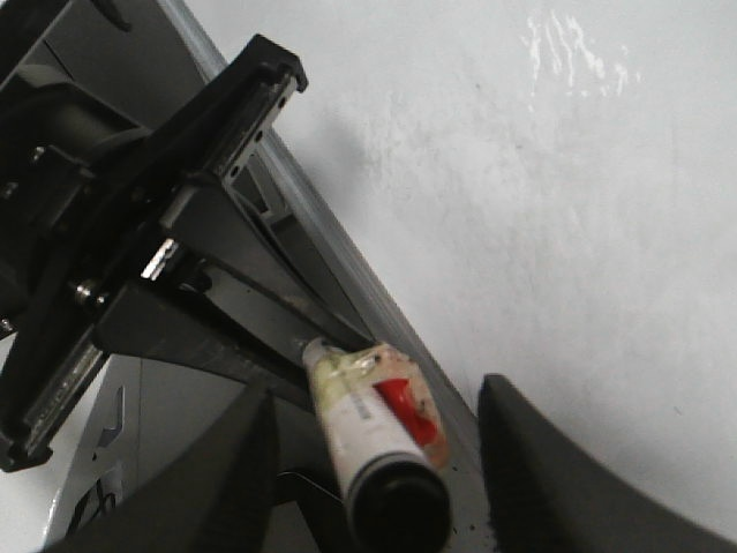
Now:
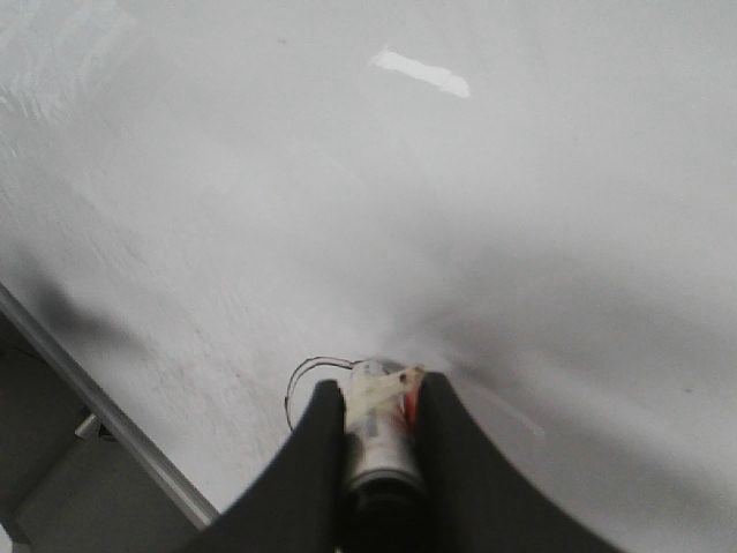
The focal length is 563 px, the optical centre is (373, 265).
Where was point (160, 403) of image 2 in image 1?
[394, 174]
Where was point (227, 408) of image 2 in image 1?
[499, 184]
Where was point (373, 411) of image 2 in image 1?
moved
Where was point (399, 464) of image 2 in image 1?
moved
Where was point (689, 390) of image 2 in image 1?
out of view
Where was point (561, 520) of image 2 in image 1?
on the gripper
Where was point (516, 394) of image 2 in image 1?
out of view
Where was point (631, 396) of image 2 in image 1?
out of view
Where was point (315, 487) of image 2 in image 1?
on the gripper
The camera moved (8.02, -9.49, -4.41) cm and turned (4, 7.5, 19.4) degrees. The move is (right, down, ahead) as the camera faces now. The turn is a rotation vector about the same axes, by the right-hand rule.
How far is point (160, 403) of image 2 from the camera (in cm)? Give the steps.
In image 1: (394, 174)
Lens distortion: small
Corrected for the turn = (394, 174) rotated by (-4, -7.5, -19.4) degrees = (297, 223)
Shift in y = 223 - 403 = -180 px
Pixels from centre = 223 - 265 = -42 px
Depth = (focal length * move down - pixels from centre * move ahead) / shift = (563 * (-9.49) - (-42) * (-4.41)) / (-180) = (-5342.87 - 185.22) / (-180) = -5528.09 / (-180) = 30.7 cm
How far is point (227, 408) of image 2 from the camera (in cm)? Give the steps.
In image 1: (499, 184)
Lens distortion: small
Corrected for the turn = (499, 184) rotated by (-4, -7.5, -19.4) degrees = (398, 200)
Shift in y = 200 - 408 = -208 px
Pixels from centre = 200 - 265 = -65 px
Depth = (focal length * move down - pixels from centre * move ahead) / shift = (563 * (-9.49) - (-65) * (-4.41)) / (-208) = (-5342.87 - 286.65) / (-208) = -5629.52 / (-208) = 27.1 cm
